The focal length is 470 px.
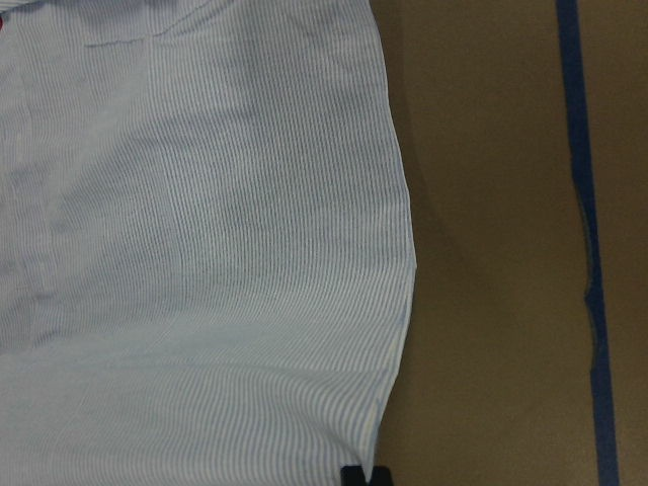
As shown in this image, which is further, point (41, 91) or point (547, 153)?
point (41, 91)

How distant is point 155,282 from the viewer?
30.8cm

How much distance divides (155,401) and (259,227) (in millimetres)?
116

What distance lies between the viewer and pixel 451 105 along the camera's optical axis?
0.256 m

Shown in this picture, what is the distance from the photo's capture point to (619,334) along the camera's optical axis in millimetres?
243

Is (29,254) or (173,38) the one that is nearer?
(173,38)

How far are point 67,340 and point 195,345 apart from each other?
11.1 cm

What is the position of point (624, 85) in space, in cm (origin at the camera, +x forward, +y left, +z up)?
(23.3, -14.9, 7.8)

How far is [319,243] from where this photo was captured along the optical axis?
0.917ft

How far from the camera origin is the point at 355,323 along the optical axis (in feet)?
0.850

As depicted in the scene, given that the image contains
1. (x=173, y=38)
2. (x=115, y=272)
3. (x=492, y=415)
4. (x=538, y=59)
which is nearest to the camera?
(x=538, y=59)

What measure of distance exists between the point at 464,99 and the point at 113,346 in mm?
272

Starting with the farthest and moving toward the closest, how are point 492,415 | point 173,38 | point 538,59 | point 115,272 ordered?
1. point 115,272
2. point 173,38
3. point 492,415
4. point 538,59

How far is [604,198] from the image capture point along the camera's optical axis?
0.239 metres

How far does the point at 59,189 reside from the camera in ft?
1.051

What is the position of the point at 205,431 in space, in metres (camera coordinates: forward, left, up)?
(0.231, 0.059, -0.094)

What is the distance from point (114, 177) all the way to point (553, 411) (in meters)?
0.299

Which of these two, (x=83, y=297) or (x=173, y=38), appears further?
(x=83, y=297)

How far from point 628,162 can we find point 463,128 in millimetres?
83

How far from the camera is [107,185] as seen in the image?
30.9 cm

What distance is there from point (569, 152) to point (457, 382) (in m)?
0.139

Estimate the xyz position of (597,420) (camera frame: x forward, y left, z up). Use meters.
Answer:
(0.250, -0.146, -0.096)

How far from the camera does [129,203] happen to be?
12.11 inches
